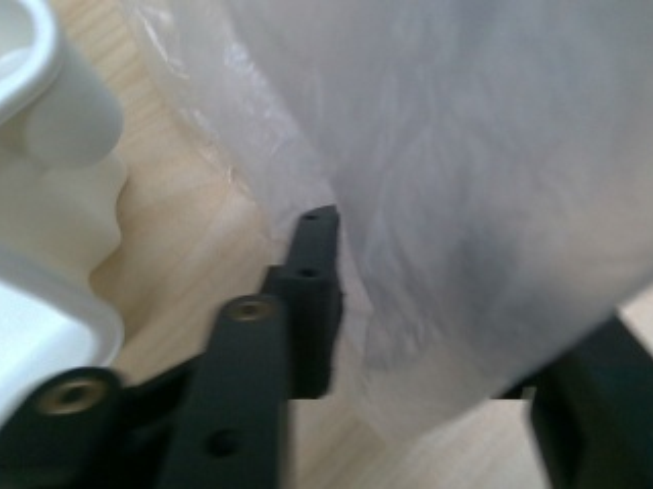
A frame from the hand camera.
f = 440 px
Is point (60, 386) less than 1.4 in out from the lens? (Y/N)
N.
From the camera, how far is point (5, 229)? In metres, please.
0.086 m.
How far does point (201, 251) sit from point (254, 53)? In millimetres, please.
61 mm.
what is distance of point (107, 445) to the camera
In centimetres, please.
5.6 cm.
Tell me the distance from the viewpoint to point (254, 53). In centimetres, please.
13.0 cm.
